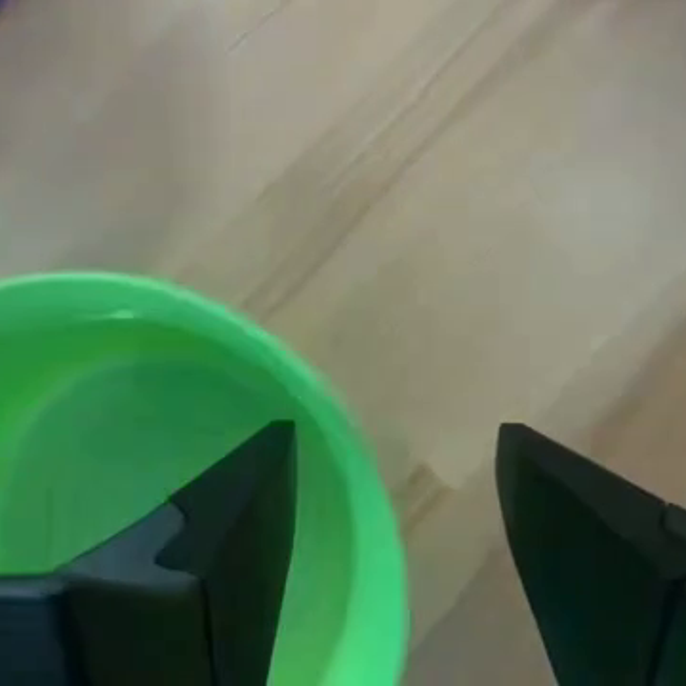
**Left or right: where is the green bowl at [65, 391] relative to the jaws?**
left

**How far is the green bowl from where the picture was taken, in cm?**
14.9 centimeters

